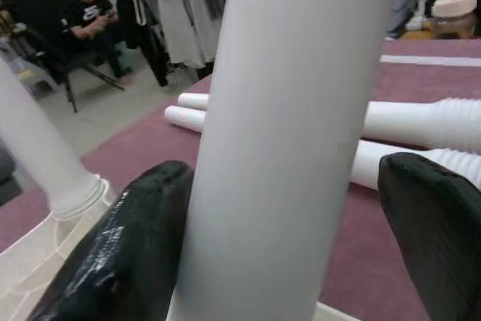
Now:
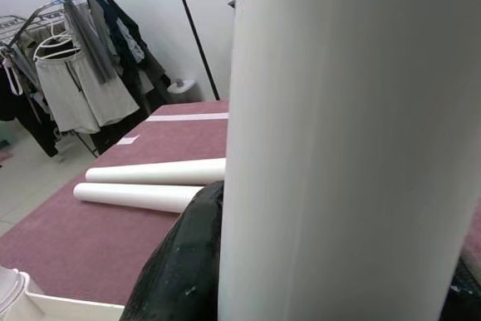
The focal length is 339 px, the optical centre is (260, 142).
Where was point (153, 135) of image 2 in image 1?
hidden
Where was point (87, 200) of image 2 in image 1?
[175, 124]
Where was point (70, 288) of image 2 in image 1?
hidden
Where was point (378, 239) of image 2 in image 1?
out of view
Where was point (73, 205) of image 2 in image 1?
[163, 127]
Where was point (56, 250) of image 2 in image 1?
[140, 166]
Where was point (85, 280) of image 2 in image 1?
hidden
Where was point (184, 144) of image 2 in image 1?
hidden
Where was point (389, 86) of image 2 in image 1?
out of view
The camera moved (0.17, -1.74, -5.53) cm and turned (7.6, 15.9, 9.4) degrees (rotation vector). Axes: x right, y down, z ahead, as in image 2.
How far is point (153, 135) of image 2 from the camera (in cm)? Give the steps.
Same point in image 1: hidden, so can't triangulate
Depth ~ 64.8 cm
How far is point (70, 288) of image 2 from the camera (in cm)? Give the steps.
Same point in image 1: hidden, so can't triangulate
Depth ~ 35.1 cm
